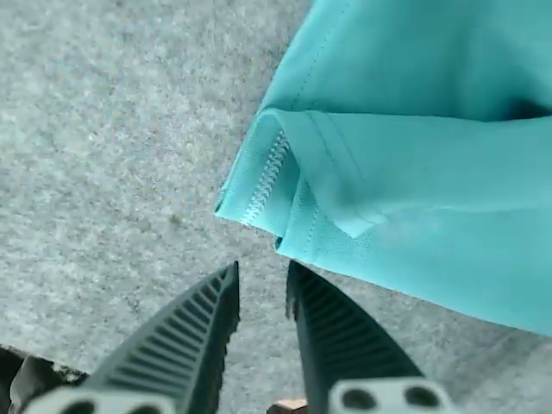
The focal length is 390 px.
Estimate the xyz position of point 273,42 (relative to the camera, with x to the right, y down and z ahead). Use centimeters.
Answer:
(0.0, -5.5, 13.0)

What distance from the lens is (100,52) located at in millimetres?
127

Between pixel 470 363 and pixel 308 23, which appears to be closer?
pixel 308 23

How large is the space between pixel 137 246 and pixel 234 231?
4.2cm

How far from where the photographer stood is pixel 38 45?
0.405 feet

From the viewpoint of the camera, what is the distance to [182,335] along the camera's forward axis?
0.304 feet

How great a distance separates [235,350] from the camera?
20.8cm

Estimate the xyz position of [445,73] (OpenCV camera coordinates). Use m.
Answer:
(0.058, -0.046, 0.134)

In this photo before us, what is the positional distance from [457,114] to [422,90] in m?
0.02

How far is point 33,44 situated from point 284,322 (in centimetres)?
15.7

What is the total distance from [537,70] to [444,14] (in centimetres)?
3.9

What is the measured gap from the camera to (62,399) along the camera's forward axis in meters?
0.07

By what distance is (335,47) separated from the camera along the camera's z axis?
132 millimetres

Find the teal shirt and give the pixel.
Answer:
(414, 129)

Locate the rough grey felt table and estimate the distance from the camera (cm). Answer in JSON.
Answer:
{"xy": [104, 129], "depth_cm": 14.0}

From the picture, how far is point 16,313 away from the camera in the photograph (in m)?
0.18

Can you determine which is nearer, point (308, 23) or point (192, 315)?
point (192, 315)

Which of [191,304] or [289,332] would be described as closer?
[191,304]

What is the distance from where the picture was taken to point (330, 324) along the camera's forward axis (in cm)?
9.8
